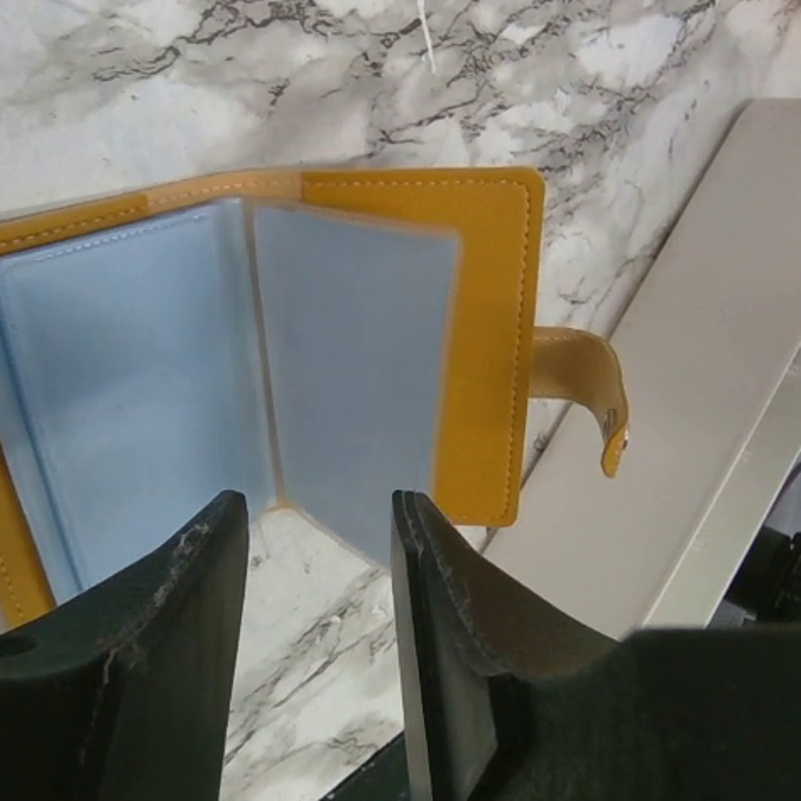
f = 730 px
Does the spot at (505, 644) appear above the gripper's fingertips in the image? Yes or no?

no

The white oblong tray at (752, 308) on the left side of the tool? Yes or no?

no

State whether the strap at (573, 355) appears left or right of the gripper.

right

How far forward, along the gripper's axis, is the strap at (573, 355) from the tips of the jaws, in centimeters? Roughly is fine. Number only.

5

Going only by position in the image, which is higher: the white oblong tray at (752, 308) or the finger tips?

the white oblong tray at (752, 308)

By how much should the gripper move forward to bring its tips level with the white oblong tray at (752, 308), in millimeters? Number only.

157

